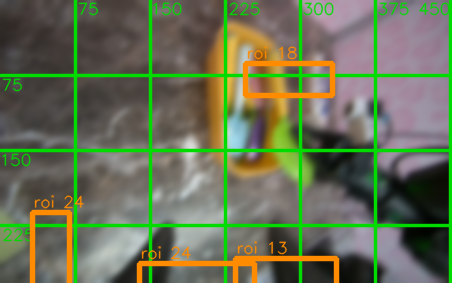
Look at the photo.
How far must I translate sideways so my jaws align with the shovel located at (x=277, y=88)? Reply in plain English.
The lateral move that lines the hand up with the shovel located at (x=277, y=88) is 116 mm right.
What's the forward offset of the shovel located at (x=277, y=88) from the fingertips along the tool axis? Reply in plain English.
In the gripper's forward direction, the gap from the tips to the shovel located at (x=277, y=88) measures 269 mm.
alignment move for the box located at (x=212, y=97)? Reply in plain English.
To line the gripper up with the box located at (x=212, y=97), it should move 14 mm left and 27 mm up.
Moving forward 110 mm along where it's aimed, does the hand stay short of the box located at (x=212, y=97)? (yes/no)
Yes.
